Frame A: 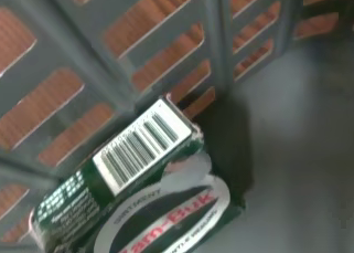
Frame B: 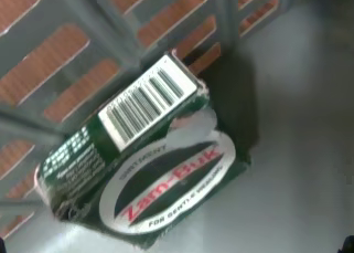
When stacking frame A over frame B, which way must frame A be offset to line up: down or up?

Up.

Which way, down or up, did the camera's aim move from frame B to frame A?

Up.

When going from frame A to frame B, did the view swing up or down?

Down.

